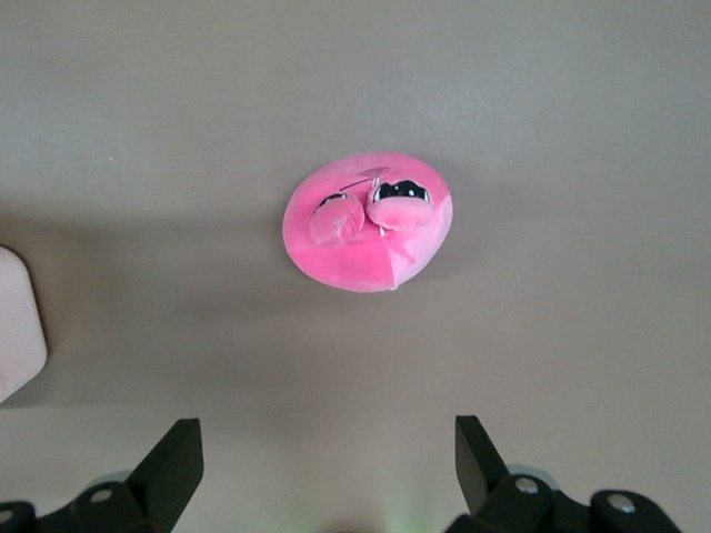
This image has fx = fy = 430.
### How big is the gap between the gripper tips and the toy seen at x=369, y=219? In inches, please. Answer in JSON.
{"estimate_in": 9.8}

